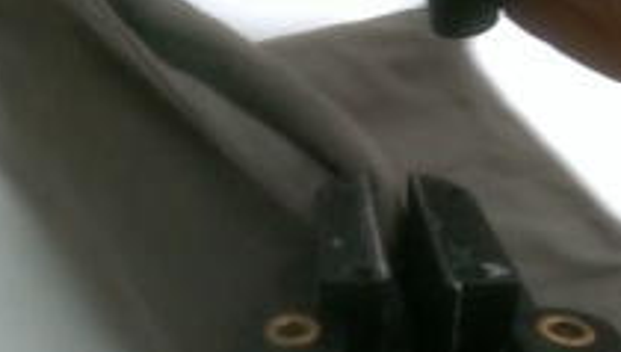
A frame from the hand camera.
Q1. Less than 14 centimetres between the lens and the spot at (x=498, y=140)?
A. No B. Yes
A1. A. No

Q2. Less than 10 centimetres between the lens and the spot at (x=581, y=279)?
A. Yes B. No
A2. B. No

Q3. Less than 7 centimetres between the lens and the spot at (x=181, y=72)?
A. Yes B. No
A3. B. No

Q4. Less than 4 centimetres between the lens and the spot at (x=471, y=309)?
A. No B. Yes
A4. A. No

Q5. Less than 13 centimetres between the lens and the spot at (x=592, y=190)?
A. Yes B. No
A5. B. No

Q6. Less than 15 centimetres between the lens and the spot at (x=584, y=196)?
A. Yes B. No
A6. B. No

